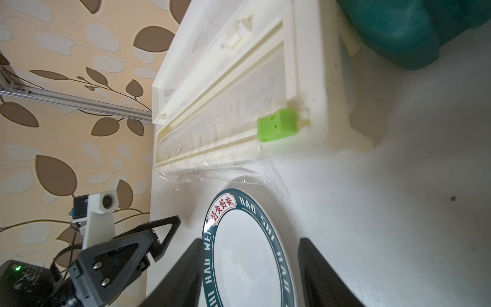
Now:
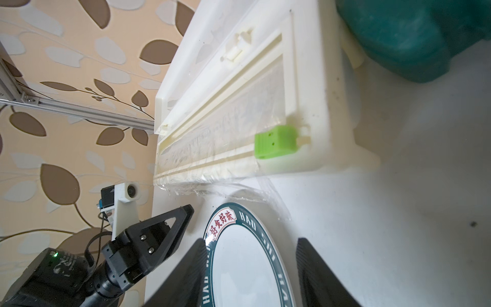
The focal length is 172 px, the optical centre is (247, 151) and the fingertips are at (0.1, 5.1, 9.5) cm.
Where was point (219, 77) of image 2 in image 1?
[219, 65]
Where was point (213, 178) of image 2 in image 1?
[216, 164]
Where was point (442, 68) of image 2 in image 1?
[432, 56]
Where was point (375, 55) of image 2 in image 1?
[370, 43]
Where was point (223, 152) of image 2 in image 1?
[226, 138]
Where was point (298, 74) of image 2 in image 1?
[299, 61]
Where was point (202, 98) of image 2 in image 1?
[202, 86]
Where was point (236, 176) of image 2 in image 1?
[238, 160]
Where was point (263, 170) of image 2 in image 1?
[265, 152]
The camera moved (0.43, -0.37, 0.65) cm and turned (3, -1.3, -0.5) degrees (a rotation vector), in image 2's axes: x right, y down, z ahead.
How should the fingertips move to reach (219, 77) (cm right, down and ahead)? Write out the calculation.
In image 1: (219, 65)
Lens distortion: small
Without the rotation = (219, 65) rotated by (-3, 1.3, 0.5) degrees = (224, 76)
Parallax in x = 224 − 219 = 5 px, too small to triangulate
Depth ≈ 14.3 cm
Right of the camera ≈ -2.3 cm
Down from the camera ≈ -5.7 cm
From the fingertips = (right, down, depth) − fingertips = (-2.3, -5.7, 14.3) − (0.1, 5.1, 9.5) = (-2.4, -10.8, 4.8) cm
Would the fingertips close on that exact spot? no
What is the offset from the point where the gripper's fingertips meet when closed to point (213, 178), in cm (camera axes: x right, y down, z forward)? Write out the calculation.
In image 1: (216, 164)
Lens distortion: small
Without the rotation = (216, 164) rotated by (-3, 1.3, 0.5) degrees = (220, 173)
Parallax in x = 220 − 213 = 7 px, too small to triangulate
Depth ≈ 14.2 cm
Right of the camera ≈ -2.7 cm
Down from the camera ≈ 2.1 cm
From the fingertips = (right, down, depth) − fingertips = (-2.7, 2.1, 14.2) − (0.1, 5.1, 9.5) = (-2.8, -3.0, 4.7) cm
Would the fingertips close on that exact spot? no
